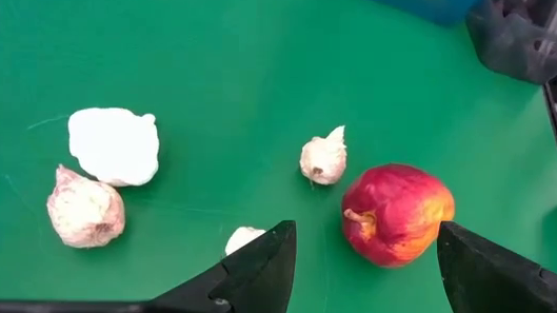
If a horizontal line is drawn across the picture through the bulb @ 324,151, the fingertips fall below it.
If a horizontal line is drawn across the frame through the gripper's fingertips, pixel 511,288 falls below it.
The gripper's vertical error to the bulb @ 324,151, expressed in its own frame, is 0.8 in down.
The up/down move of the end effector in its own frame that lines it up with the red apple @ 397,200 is 1.5 in down.
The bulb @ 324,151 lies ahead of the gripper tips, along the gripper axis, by 6.9 in.
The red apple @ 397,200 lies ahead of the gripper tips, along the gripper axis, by 4.5 in.
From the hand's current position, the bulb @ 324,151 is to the left.
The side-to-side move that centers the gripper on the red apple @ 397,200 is 1.5 in right.
